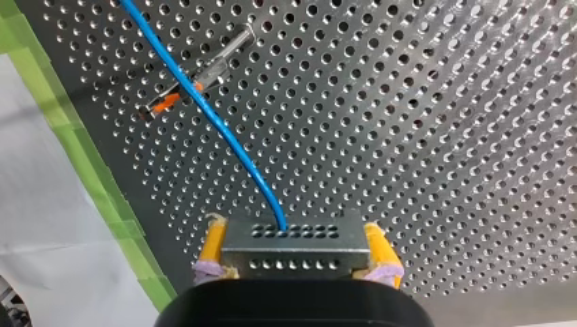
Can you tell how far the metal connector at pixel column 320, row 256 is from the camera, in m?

0.111 metres

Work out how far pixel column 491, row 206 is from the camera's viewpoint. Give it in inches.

15.7 inches

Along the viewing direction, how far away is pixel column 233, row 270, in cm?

11.5 centimetres

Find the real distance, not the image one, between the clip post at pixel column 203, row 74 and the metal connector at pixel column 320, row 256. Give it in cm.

15.1 centimetres

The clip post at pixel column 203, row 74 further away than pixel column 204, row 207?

no

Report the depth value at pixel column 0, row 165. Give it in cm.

48.4 centimetres

